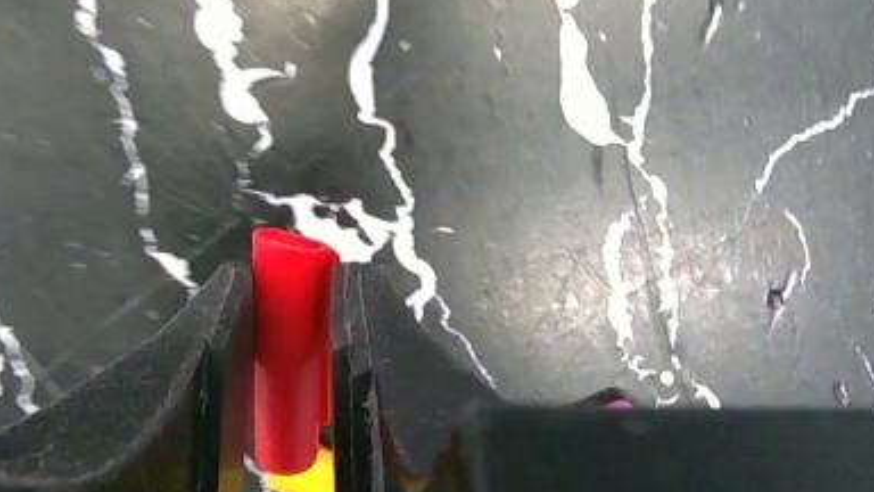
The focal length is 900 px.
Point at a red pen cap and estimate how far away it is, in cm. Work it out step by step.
Location: (292, 267)
Opposite edges: (295, 235), (295, 472)
Apparent size = 472 - 235 = 237 px
Real size ≈ 4.0 cm
Distance from the camera = focal length × real size / apparent size = 900 × 4.0 / 237 = 15.2 cm
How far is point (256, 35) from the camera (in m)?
0.182
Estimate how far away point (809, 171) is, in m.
0.181
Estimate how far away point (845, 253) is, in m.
0.184
